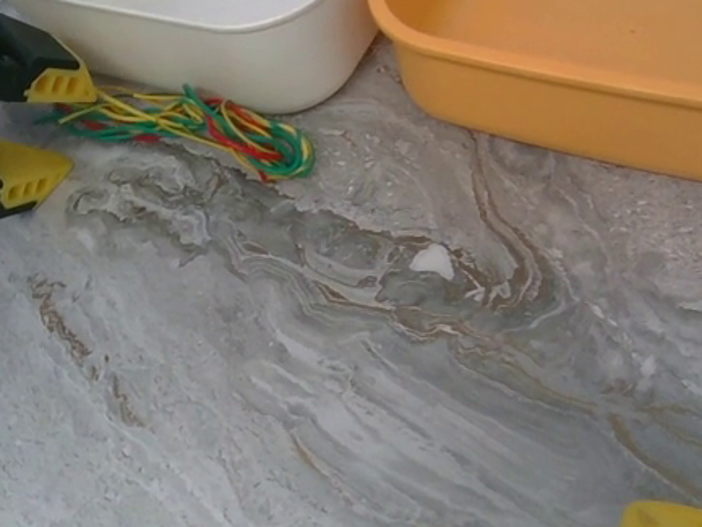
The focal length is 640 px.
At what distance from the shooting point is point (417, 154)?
0.351 m

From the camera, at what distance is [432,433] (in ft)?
0.895

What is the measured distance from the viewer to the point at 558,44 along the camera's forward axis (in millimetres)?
368

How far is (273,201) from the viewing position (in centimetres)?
35.1

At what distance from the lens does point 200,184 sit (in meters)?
0.367

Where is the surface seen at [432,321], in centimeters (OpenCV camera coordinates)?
(3.7, 2.8, 30.0)

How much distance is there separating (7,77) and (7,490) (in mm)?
202

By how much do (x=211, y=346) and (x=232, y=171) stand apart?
11.1 cm

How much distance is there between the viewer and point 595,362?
0.913 ft

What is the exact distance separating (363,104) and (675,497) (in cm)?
25.2

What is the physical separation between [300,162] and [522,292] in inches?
5.52

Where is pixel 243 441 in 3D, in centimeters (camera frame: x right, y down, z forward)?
(-4.9, 8.2, 28.4)

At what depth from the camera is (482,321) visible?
0.296 metres

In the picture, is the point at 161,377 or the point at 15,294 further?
the point at 15,294

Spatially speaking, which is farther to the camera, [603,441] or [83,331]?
[83,331]

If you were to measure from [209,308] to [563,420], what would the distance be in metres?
0.175

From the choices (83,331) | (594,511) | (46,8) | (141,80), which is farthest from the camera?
(141,80)

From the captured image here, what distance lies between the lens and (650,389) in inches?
10.58

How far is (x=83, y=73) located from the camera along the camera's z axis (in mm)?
350

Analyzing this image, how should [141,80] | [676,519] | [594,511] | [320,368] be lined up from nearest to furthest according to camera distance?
[676,519] < [594,511] < [320,368] < [141,80]

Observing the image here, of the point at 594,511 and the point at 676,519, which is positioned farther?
the point at 594,511

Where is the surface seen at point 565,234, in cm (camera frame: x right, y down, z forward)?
(10.2, -1.3, 31.2)

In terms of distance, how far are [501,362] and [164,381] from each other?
16.1 cm
